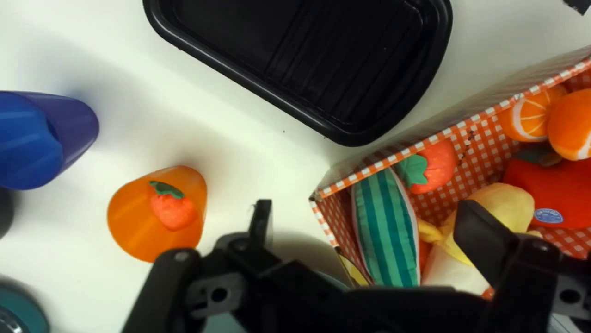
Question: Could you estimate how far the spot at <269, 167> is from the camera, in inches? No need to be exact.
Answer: The depth is 14 inches.

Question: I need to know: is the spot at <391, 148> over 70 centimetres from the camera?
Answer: No.

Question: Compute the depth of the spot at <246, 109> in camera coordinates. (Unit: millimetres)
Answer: Approximately 334 millimetres.

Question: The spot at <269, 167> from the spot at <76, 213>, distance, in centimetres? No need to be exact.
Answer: ~21 centimetres

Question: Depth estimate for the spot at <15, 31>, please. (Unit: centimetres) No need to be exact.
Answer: Estimated at 31 centimetres.

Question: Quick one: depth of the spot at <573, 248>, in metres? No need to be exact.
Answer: Somewhere near 0.30 metres.

